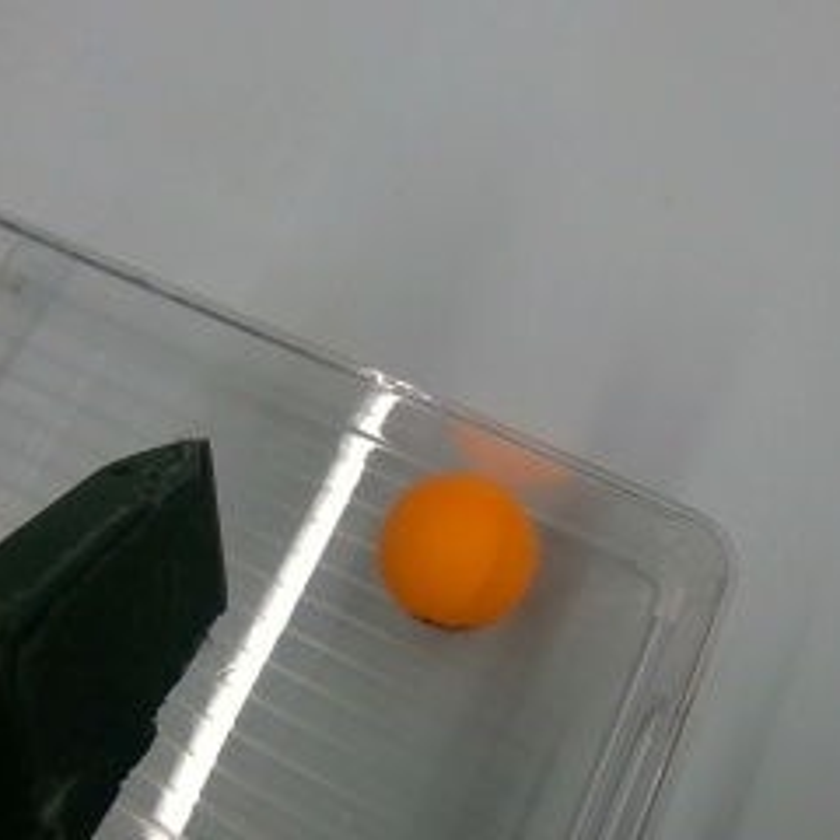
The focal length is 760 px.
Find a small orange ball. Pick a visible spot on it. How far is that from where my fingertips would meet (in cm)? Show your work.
Where the fingertips would meet: at (575, 470), depth: about 11.4 cm
Small orange ball: at (456, 551), depth: about 18.3 cm
Ahead = object depth - fingertip depth = 18.3 - 11.4 = 6.9 cm
Right of the fingertips: about -2.3 cm
Down from the fingertips: about 2.4 cm
Straight-line distance = sqrt(ahead^2 + right^2 + down^2) = sqrt(6.9^2 + (-2.3)^2 + 2.4^2) = 7.7 cm
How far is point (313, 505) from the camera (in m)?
0.233
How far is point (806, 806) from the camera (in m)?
0.200
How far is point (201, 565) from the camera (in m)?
0.084
